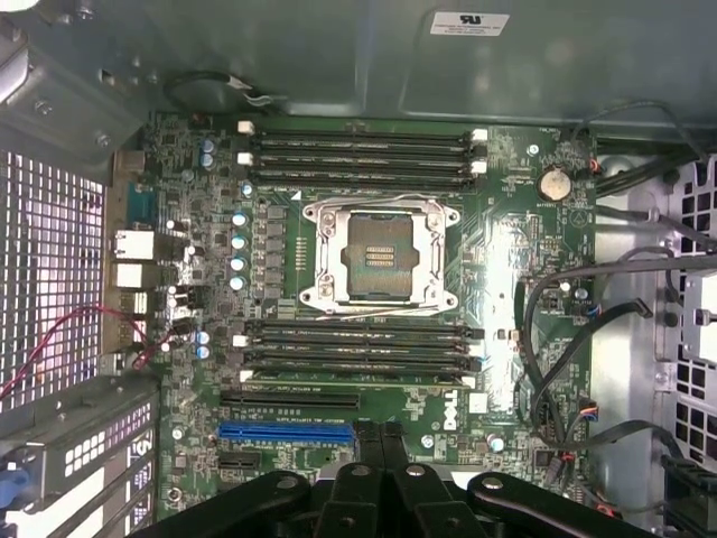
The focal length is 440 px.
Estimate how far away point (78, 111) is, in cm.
19.9
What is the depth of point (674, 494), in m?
0.240
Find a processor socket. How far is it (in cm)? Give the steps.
Location: (379, 246)
Edge pixels: (316, 253), (444, 256)
Size in pixels = √((444 - 316)² + (256 - 253)²) = 128 px
Real size ≈ 8.4 cm
Depth = focal length · real size / size in pixels = 440 · 8.4 / 128 = 28.9 cm
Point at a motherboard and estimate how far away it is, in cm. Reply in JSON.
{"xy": [354, 266], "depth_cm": 29.0}
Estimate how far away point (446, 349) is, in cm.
28.9
